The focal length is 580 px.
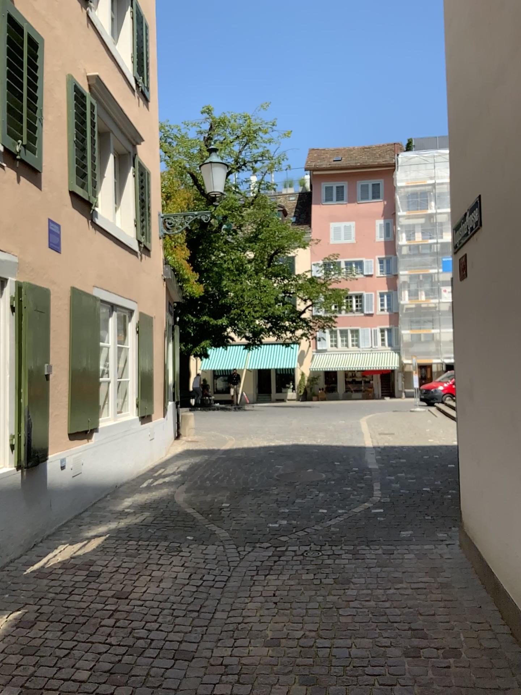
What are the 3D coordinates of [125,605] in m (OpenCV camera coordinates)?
(-0.88, 1.68, 3.76)

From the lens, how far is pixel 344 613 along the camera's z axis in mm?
3543

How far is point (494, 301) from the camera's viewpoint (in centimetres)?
369

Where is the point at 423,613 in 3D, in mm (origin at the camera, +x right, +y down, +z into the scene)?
(966, 1600, 3475)

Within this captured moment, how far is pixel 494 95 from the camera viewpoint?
10.8ft

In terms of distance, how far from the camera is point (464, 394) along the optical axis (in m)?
4.03

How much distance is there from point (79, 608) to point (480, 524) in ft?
8.68

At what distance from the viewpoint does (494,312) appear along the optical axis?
146 inches

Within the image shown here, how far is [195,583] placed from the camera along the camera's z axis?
4.10 metres

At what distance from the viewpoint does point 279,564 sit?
14.4 ft

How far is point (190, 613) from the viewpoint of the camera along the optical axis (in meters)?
3.65

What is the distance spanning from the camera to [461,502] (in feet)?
13.6

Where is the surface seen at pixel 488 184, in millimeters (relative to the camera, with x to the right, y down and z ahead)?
(1359, -963, 3486)

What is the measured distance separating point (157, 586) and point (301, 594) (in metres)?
1.01

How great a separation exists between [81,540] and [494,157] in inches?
168
